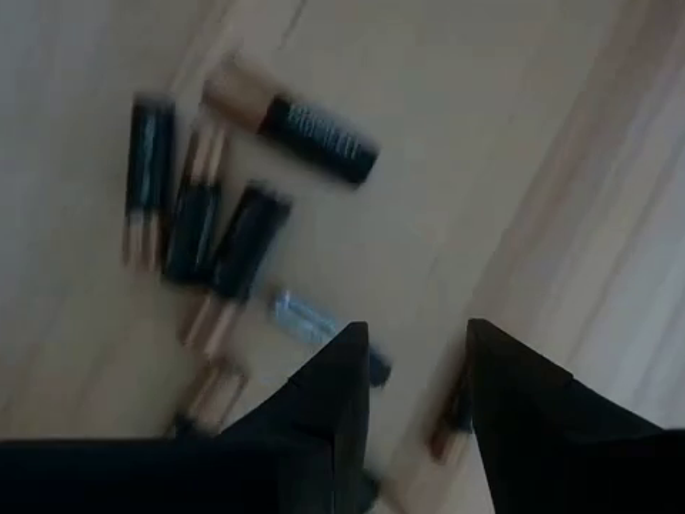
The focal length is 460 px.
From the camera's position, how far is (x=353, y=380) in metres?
0.076

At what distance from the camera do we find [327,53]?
0.134 metres

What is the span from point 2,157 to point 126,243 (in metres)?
0.036

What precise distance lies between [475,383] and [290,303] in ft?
0.212

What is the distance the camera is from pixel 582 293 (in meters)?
0.167

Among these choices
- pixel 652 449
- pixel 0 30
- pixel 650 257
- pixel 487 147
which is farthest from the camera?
pixel 650 257

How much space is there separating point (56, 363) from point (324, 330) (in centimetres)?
7.4

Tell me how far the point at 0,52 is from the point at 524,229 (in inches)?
6.19

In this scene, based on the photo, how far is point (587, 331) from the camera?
0.170m

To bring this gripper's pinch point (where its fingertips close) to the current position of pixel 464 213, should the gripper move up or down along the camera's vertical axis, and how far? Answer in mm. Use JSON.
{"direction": "up", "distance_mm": 34}

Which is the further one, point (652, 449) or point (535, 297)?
point (535, 297)

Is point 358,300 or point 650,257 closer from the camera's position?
point 358,300

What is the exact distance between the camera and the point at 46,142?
12.0 centimetres

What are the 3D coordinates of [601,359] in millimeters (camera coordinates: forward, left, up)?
(173, -100, -39)

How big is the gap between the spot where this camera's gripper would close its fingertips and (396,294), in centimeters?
4.1

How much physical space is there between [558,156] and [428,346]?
3.12 inches

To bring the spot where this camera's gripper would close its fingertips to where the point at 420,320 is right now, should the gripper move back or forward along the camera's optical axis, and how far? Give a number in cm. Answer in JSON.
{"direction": "forward", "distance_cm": 4.4}

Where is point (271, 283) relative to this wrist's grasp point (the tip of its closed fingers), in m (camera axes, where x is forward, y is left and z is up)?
(0.030, 0.036, 0.011)

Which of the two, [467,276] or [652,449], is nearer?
[652,449]

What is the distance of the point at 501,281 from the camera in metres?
0.158

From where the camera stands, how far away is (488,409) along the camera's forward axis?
3.25 inches

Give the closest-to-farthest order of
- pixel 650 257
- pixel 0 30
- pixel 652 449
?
pixel 652 449
pixel 0 30
pixel 650 257

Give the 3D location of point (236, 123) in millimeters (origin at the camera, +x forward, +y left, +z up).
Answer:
(129, 29, 37)

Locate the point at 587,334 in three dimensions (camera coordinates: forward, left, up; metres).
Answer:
(0.170, -0.092, -0.029)

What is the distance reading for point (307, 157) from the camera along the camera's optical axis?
5.01 inches

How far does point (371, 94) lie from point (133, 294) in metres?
0.089

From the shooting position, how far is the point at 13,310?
12.4cm
